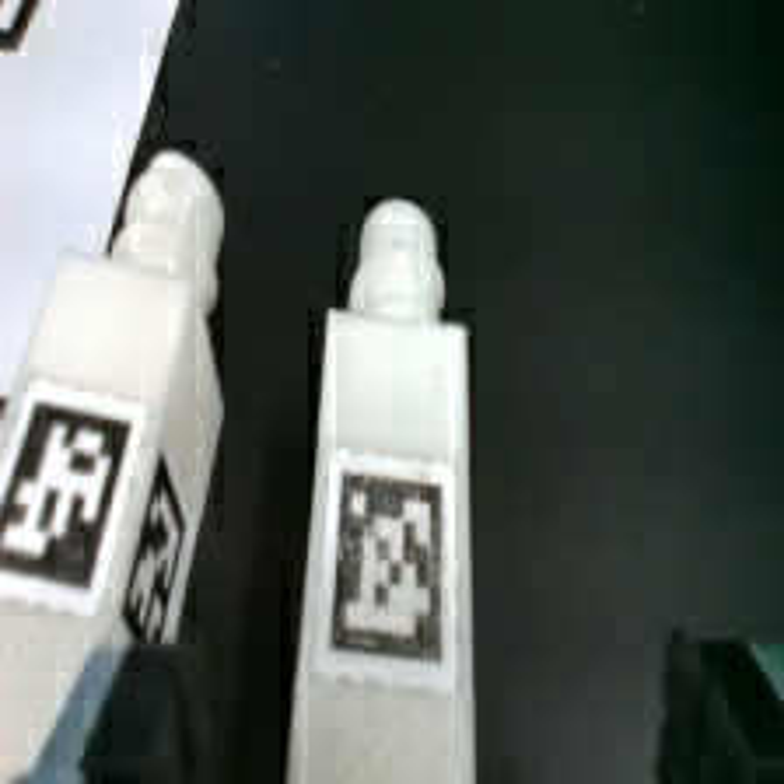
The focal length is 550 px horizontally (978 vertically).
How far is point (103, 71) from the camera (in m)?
0.18
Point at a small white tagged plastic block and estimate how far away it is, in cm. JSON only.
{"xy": [386, 673], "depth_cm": 9.3}
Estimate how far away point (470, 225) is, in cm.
17.3
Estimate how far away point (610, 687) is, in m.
0.13
